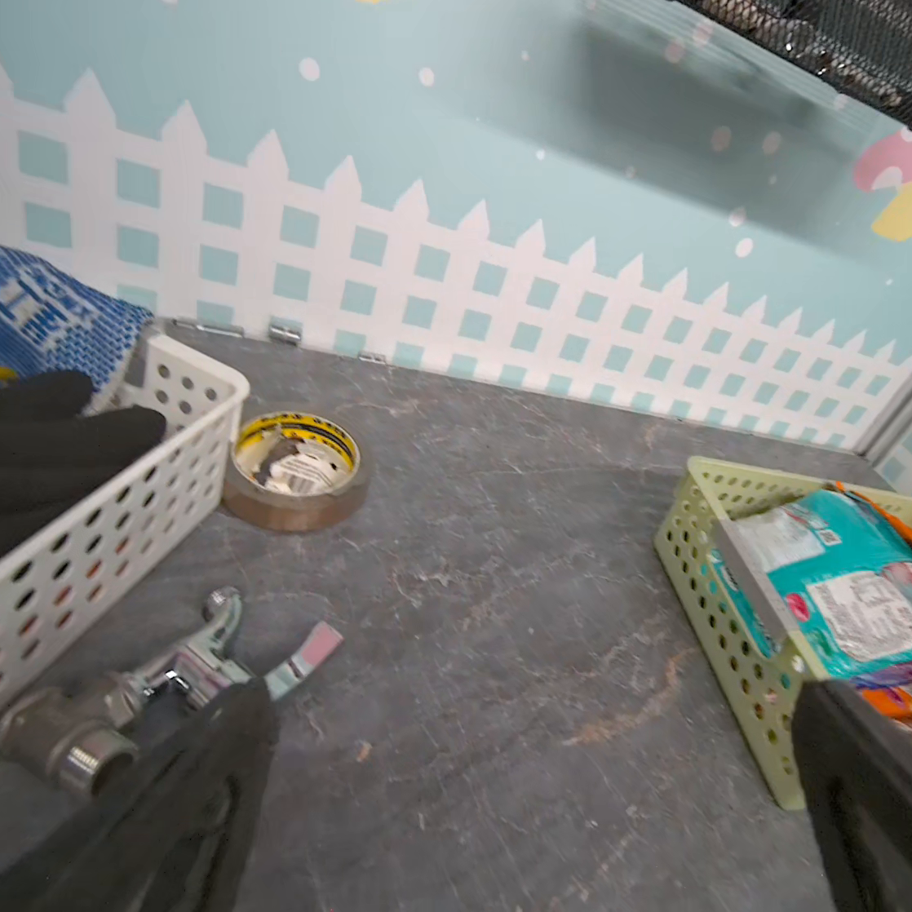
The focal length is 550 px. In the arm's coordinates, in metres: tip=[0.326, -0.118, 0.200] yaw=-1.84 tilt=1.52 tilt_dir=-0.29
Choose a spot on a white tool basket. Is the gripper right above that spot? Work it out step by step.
White tool basket: at (73, 560)
Going straight down, the gripper lands: below the image
Error right in the image ≈ -0.151 m
Error up in the image ≈ 0.109 m
Image right, in the arm's axes = (cos(yaw), sin(yaw)) = (cos(-1.84), sin(-1.84)) = (-0.266, -0.964)
Image up, in the arm's axes = (-sin(yaw), cos(yaw)) = (0.964, -0.266)
Move = error right × image right + error up × image up = -0.151 × (-0.266, -0.964) + 0.109 × (0.964, -0.266) = (0.145, 0.117) m
Target = tip + move = (0.326, -0.118) + (0.145, 0.117) = (0.471, -0.001) m
Length of the move = √(0.145² + 0.117²) = 0.186 m
Lined up (within 0.02 m)? 0.186 ≥ 0.02, so no
